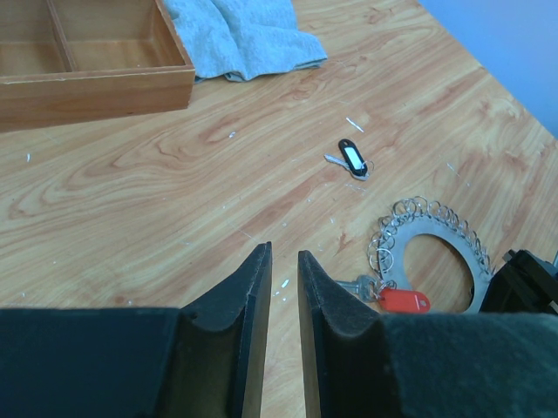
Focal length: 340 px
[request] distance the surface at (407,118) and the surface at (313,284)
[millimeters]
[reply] approx 413 mm
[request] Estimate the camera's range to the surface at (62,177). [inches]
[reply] It's about 10.0 in away.
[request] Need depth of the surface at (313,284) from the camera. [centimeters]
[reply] It's roughly 9.9 cm from the lens.
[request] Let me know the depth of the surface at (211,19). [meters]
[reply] The surface at (211,19) sits about 0.348 m away.
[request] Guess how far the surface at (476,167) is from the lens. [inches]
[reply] The camera is 18.2 in from the surface at (476,167).
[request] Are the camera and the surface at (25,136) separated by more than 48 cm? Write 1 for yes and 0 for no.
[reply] 0
